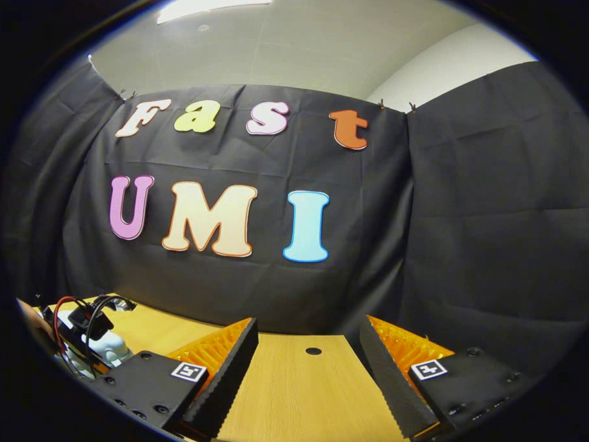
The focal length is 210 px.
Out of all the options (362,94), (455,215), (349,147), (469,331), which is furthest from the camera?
(362,94)

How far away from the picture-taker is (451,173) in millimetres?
644

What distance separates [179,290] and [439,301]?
99.6 centimetres

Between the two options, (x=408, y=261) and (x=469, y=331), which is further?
(x=408, y=261)

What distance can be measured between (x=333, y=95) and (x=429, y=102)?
0.558 meters

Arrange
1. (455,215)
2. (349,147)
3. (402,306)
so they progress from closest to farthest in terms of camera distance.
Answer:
1. (455,215)
2. (402,306)
3. (349,147)

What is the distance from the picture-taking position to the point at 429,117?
2.567 ft

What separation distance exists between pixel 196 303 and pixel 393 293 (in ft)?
2.704

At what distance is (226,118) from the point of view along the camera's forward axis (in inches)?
32.11

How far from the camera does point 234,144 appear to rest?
800 millimetres

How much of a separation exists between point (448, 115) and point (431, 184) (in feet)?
1.444

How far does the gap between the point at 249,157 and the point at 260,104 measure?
1.195ft

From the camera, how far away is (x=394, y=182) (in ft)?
2.763

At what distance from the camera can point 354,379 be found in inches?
14.96

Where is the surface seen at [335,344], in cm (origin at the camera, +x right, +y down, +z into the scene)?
(13.9, 51.1, 61.1)

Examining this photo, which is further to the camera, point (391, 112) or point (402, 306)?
point (391, 112)

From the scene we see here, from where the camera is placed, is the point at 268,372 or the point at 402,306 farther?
the point at 402,306

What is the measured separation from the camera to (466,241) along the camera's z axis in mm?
534

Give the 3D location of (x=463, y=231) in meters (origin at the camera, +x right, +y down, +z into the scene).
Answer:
(0.612, 0.040, 0.557)

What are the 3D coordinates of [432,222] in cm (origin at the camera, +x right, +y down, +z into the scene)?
(57.2, 0.2, 71.1)

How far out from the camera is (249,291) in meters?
0.697

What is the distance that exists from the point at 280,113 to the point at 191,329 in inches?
43.30

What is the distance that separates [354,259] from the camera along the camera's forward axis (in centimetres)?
75.8
